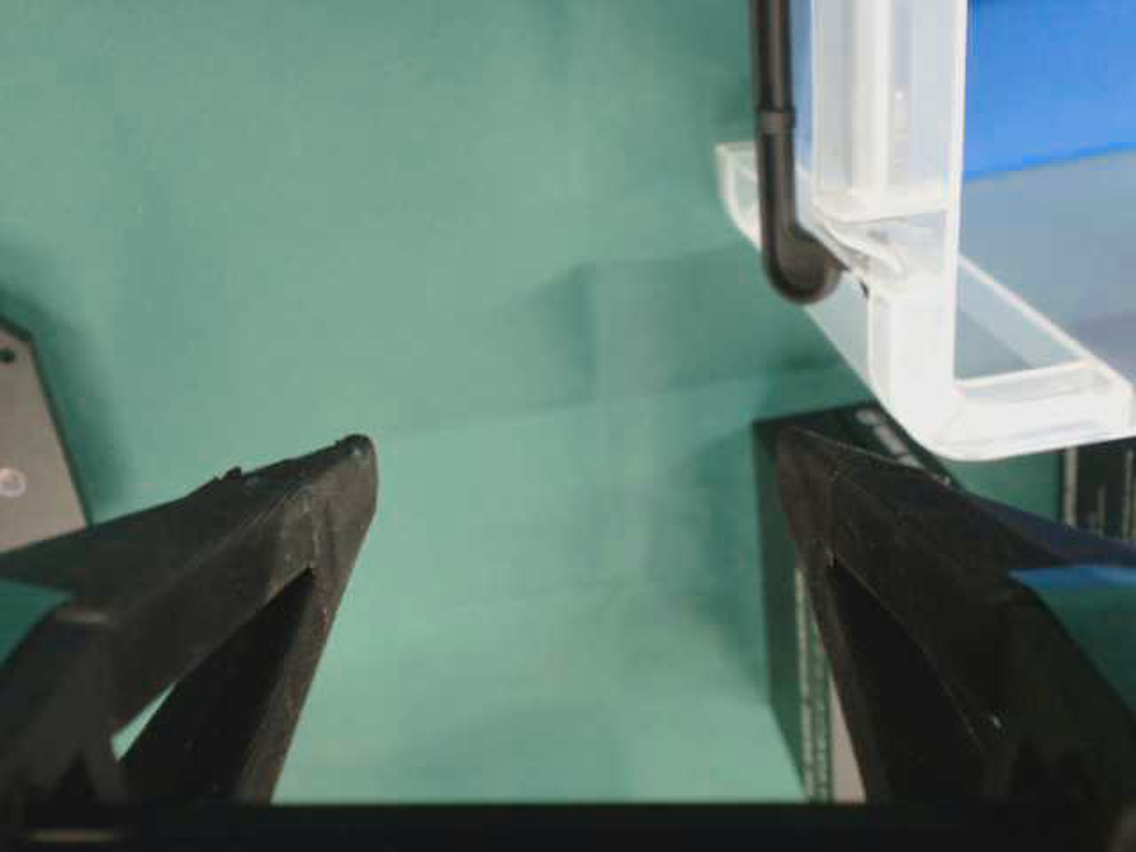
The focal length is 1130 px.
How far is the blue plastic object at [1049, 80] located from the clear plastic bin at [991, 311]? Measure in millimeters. 117
